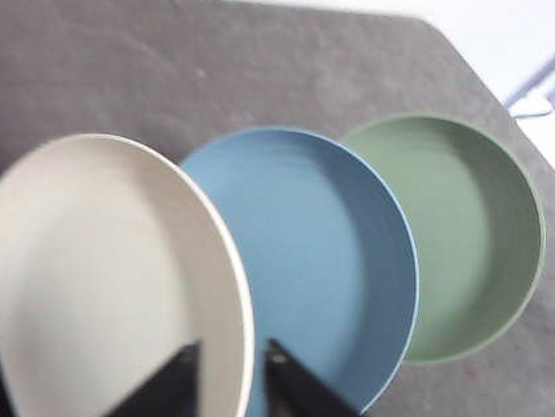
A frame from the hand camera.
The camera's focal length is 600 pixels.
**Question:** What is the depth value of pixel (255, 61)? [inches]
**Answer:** 28.5 inches.

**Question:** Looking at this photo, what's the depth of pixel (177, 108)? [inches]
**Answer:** 23.8 inches.

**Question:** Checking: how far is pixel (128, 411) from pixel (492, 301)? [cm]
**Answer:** 40.6 centimetres.

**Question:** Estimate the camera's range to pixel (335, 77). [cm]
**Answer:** 79.5 centimetres.

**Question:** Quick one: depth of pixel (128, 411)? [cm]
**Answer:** 9.3 centimetres.

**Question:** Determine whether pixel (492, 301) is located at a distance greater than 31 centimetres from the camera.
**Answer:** Yep.

